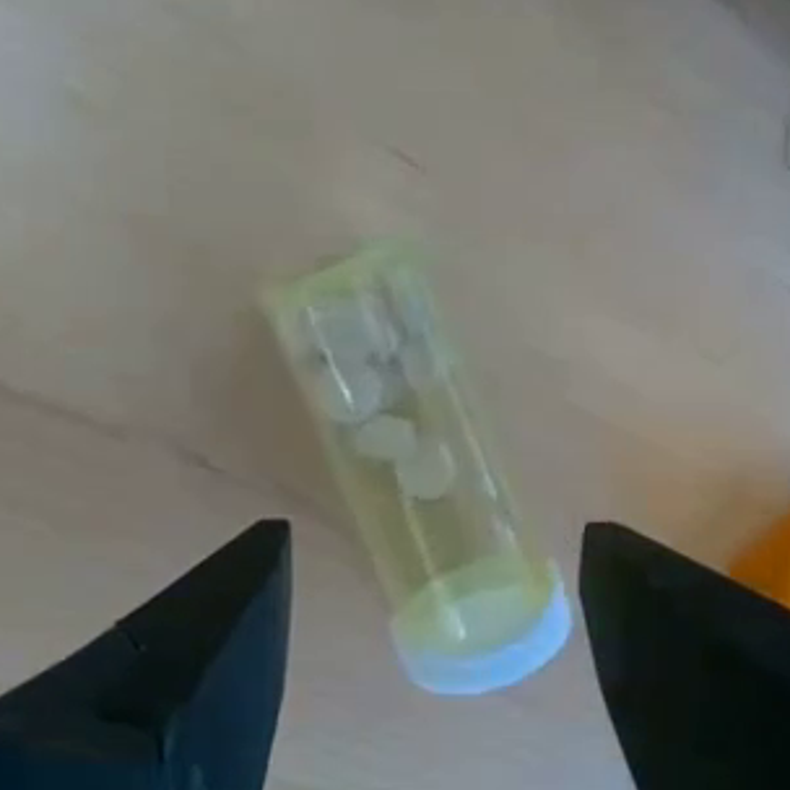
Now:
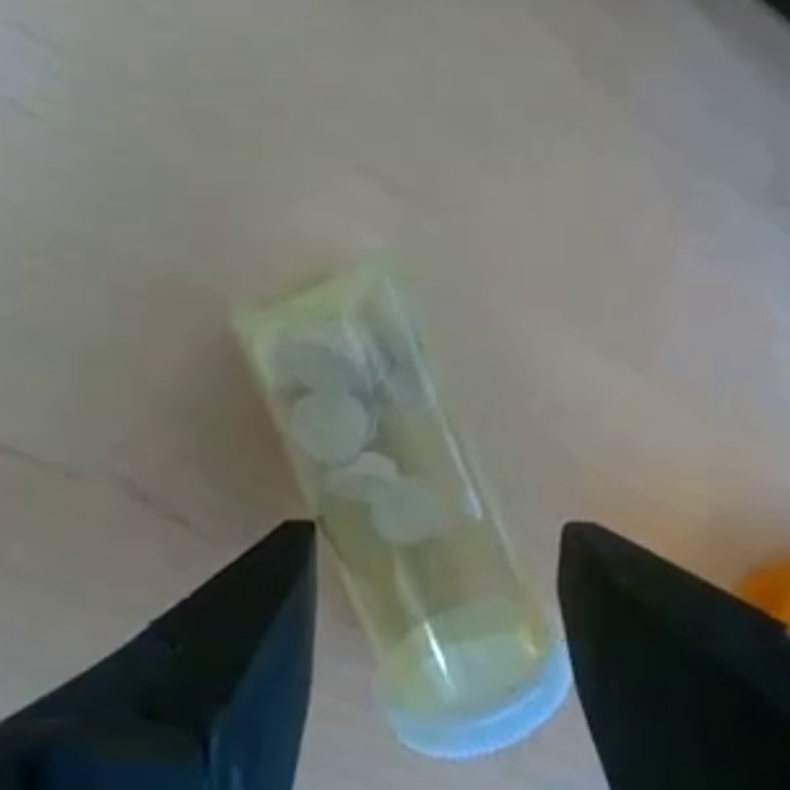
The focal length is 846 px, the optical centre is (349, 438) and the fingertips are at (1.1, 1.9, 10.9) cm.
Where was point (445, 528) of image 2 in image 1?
[458, 488]
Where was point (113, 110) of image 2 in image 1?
[147, 101]
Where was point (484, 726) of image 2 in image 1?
[489, 664]
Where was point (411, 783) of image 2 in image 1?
[418, 712]
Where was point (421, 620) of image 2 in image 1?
[434, 577]
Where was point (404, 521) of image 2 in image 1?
[420, 478]
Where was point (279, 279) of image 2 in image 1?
[306, 252]
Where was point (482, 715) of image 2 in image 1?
[487, 653]
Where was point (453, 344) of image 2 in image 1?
[467, 311]
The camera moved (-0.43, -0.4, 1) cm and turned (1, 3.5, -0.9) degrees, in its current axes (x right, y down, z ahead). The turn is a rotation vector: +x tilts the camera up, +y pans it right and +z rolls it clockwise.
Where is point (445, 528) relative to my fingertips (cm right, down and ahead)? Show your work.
Match in image 1: (458, 488)
Lens distortion: small
With the camera's turn undone = (458, 488) rotated by (-1, -3.5, 0.9) degrees = (405, 504)
Shift in x = 405 - 445 = -40 px
Pixels from centre = 405 - 349 = 56 px
Depth = (focal length × move right - pixels from centre × move ahead) / shift = (846 × (-0.43) - 56 × 1) / (-40) = (-363.78 - 56) / (-40) = -419.78 / (-40) = 10.5 cm
Right of the camera = (x - centre x) × depth / focal length = (445 - 349) × 10.5 / 846 = 1.2 cm
Down from the camera = (y - centre y) × depth / focal length = (528 - 438) × 10.5 / 846 = 1.1 cm
Offset = (right, down, depth) - fingertips = (1.2, 1.1, 10.5) - (1.1, 1.9, 10.9) = (0.1, -0.8, -0.4) cm
Between the fingers? yes
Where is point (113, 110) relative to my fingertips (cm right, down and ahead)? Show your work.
Match in image 1: (147, 101)
Lens distortion: small, but the parallax is too slight for a reliable depth
Depth by eye ≈ 9.8 cm
Right of the camera = (x - centre x) × depth / focal length = (113 - 349) × 9.8 / 846 = -2.7 cm
Down from the camera = (y - centre y) × depth / focal length = (110 - 438) × 9.8 / 846 = -3.8 cm
Offset = (right, down, depth) - fingertips = (-2.7, -3.8, 9.8) - (1.1, 1.9, 10.9) = (-3.8, -5.7, -1.1) cm
Between the fingers? no
